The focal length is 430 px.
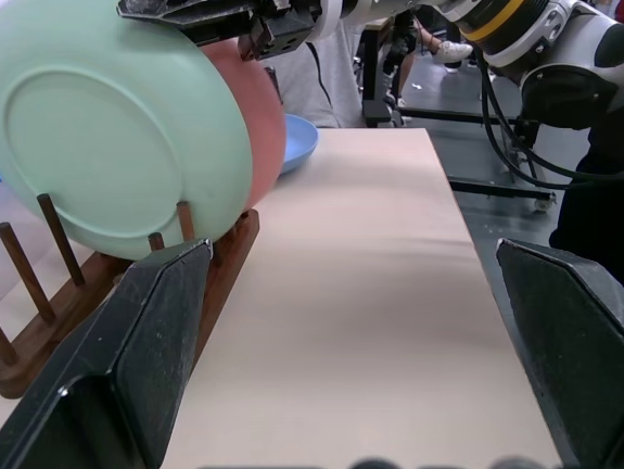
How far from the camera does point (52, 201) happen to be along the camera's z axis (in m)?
0.298

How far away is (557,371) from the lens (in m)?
0.077

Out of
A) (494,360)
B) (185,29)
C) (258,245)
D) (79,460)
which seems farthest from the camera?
(258,245)

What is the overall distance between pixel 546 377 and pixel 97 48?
24.3 cm

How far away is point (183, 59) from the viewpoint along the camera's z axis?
225 mm

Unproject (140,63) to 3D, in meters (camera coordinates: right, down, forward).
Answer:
(-0.089, -0.089, 0.222)

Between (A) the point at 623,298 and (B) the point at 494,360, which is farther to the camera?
(B) the point at 494,360

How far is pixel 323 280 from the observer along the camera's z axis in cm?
35.8

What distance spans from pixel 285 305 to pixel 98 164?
0.164 meters

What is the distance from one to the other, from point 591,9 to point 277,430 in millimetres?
358

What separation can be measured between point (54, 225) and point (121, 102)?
117mm

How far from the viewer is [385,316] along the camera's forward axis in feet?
1.054

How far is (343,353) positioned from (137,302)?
23.9 centimetres

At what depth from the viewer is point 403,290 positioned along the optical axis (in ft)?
1.135

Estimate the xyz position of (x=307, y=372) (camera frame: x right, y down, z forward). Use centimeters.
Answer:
(-0.3, 9.0, 28.0)

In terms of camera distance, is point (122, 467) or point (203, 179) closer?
point (122, 467)

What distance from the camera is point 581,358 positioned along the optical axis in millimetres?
70

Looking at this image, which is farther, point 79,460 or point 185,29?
point 185,29

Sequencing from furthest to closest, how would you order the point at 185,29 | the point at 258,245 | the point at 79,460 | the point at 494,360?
the point at 258,245 → the point at 494,360 → the point at 185,29 → the point at 79,460

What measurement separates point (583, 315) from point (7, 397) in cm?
32.0

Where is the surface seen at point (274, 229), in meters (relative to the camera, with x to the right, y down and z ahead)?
(-0.038, -0.005, 0.429)

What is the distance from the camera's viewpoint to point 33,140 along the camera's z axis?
0.872 ft

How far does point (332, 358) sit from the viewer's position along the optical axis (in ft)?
0.947
